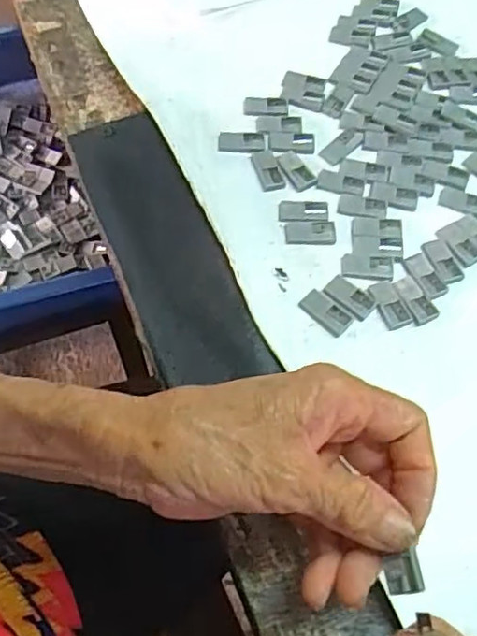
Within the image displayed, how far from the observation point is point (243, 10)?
442 mm

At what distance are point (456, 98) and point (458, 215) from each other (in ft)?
0.31

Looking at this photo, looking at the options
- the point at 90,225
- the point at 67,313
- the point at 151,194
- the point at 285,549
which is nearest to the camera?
the point at 285,549

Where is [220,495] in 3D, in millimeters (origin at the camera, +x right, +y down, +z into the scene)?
(-6, 58, 211)

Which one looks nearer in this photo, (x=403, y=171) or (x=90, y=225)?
(x=403, y=171)

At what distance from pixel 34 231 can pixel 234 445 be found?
39.3 centimetres

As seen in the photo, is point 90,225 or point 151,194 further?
point 90,225

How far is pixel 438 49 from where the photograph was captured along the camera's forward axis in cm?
42.7

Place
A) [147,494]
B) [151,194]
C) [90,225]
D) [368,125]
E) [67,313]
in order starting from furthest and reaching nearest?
1. [90,225]
2. [67,313]
3. [368,125]
4. [151,194]
5. [147,494]

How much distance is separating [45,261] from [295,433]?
1.194ft

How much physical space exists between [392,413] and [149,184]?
0.20 metres

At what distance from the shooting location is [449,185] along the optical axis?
37.6 centimetres

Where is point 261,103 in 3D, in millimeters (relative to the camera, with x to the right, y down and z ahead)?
(14, -135, 396)

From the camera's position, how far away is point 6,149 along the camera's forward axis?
0.58 m

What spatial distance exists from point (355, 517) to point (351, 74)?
30.2cm

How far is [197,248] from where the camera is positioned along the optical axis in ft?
1.10

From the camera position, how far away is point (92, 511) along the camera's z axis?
391mm

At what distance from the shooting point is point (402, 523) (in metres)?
0.23

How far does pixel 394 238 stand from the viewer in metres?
0.36

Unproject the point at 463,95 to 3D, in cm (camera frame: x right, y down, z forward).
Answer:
(14.8, -14.6, 41.0)

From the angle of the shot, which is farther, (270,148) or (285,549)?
(270,148)

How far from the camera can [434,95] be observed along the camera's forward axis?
408 millimetres

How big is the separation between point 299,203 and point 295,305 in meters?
0.07
